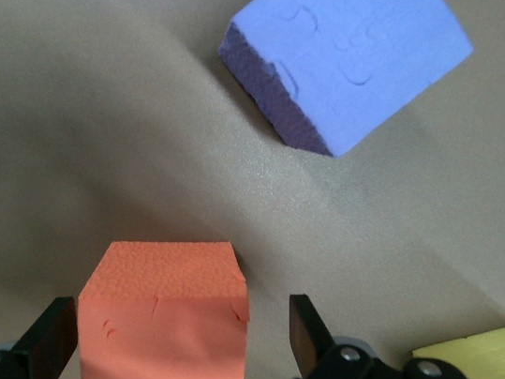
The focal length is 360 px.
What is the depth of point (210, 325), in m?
0.121
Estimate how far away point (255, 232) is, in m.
0.180
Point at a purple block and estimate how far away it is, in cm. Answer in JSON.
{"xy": [356, 31], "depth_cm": 11.6}
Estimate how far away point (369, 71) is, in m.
0.118
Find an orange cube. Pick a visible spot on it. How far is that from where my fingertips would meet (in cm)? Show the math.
Where the fingertips would meet: pixel (183, 300), depth ≈ 16.4 cm
Orange cube: pixel (164, 305), depth ≈ 12.0 cm
Forward = object depth - fingertip depth = 12.0 - 16.4 = -4.4 cm
Right of the fingertips ≈ -0.3 cm
Down from the fingertips ≈ -1.4 cm
Total distance = sqrt(forward^2 + right^2 + down^2) = sqrt((-4.4)^2 + (-0.3)^2 + (-1.4)^2) = 4.6 cm
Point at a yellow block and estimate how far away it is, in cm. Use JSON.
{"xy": [479, 355], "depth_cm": 17.9}
